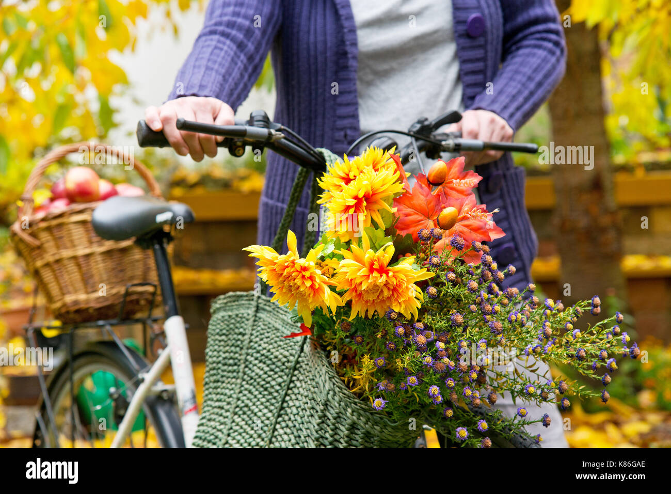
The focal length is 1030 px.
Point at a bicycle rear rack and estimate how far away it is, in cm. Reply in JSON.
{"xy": [70, 348], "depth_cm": 224.9}
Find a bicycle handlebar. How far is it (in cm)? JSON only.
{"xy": [313, 156], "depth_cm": 142.2}
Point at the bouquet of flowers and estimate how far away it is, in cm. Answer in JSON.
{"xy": [431, 303], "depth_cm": 124.1}
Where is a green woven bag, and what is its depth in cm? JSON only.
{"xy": [280, 375], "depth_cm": 139.2}
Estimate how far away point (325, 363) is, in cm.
129.0
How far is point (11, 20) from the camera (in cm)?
287.2
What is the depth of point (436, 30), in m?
1.697
